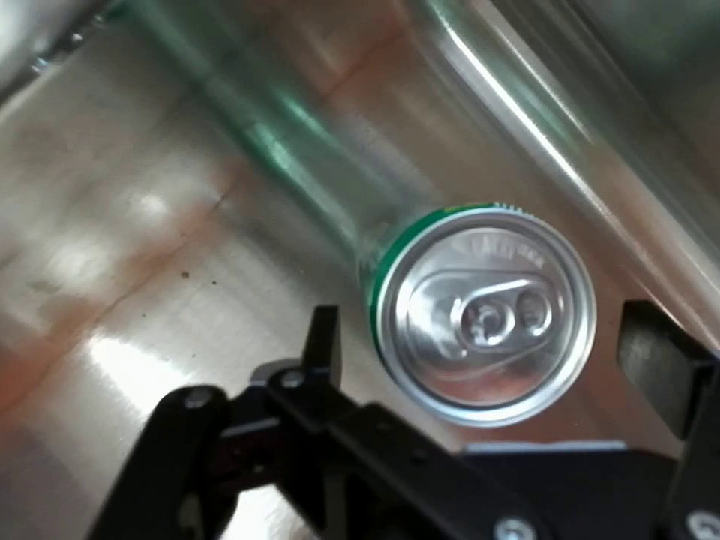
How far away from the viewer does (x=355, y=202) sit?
0.210 meters

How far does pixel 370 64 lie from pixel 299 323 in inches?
3.98

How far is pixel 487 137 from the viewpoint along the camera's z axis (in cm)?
21.1

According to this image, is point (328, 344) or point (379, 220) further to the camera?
point (379, 220)

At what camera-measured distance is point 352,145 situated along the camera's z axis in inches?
8.18

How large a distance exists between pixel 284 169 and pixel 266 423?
0.381 ft

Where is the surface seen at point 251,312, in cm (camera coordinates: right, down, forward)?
(-4.1, 1.6, 21.0)

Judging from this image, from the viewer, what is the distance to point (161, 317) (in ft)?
0.682

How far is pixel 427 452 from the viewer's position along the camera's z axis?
0.088 metres

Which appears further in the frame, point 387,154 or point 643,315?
point 387,154

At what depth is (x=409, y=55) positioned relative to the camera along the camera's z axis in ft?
0.675

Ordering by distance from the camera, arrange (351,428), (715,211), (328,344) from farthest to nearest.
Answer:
(715,211)
(328,344)
(351,428)

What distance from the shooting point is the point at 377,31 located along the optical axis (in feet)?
0.668

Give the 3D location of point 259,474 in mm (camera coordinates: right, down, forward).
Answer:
(-22, 44, 119)

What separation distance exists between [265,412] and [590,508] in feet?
0.209

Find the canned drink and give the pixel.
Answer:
(484, 315)

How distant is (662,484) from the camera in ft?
0.285

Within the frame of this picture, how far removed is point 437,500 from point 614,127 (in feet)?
0.591
